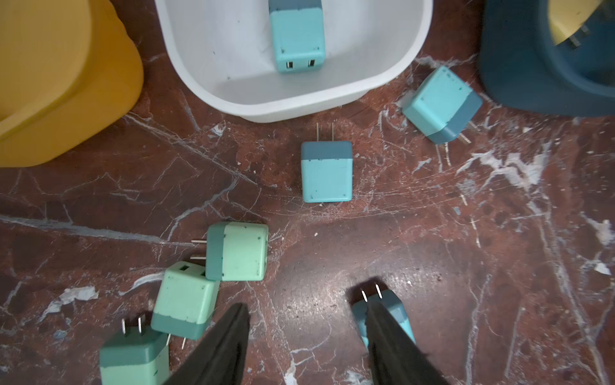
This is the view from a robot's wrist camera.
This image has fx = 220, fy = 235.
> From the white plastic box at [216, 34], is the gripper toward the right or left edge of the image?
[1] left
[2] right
2
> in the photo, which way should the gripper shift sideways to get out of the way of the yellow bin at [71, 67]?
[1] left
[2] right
2
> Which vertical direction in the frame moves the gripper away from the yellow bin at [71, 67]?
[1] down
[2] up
1
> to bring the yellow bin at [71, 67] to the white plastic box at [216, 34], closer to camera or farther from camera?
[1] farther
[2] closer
1
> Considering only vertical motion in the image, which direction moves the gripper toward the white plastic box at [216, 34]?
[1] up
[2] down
1
